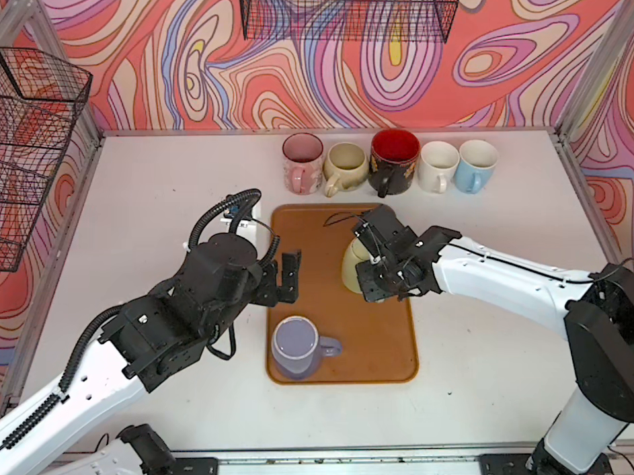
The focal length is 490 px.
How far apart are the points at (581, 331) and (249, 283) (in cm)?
36.7
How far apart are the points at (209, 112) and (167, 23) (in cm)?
25.1
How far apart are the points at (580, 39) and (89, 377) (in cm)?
112.8
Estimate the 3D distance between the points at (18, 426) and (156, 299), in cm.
16.1
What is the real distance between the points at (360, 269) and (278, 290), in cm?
20.3
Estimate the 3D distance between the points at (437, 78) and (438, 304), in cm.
52.7
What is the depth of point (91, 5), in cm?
100.1
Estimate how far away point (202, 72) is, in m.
1.140
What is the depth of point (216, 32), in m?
1.061
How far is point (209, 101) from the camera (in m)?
1.206
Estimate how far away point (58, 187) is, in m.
1.109
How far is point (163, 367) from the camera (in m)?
0.487
